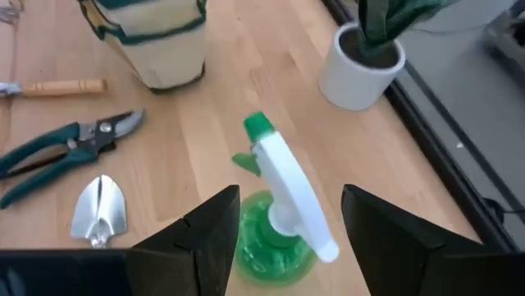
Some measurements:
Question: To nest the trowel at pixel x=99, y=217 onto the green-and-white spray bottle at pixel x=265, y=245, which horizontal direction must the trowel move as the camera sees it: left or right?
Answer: Right.

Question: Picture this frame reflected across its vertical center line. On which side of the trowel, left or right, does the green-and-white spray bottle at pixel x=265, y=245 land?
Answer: Left.

